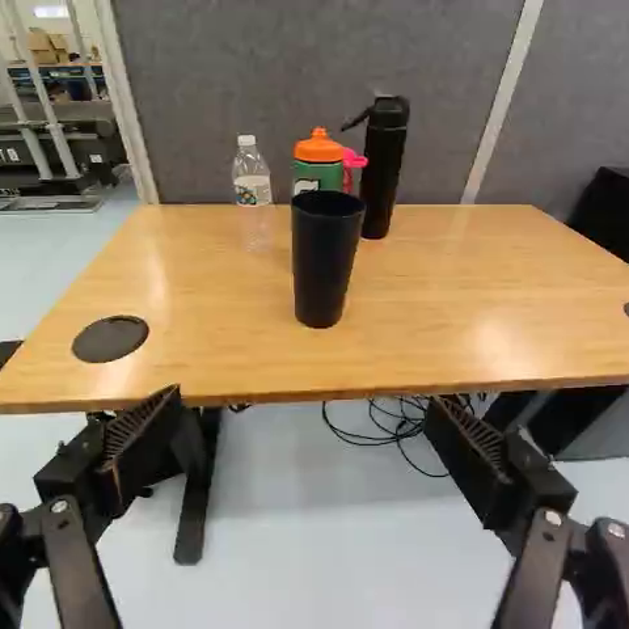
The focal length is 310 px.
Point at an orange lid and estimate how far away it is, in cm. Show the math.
Location: (315, 150)
Edge pixels: (295, 144), (340, 144)
Span in the image = 340 - 295 = 45 px
Physical span ≈ 6.2 cm
Distance = focal length · physical span / span in the image = 310 · 6.2 / 45 = 42.7 cm
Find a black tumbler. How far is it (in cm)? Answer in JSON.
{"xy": [312, 241], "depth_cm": 36.3}
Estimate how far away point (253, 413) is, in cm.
116.6
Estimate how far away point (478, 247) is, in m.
0.667
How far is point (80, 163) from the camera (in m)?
2.385
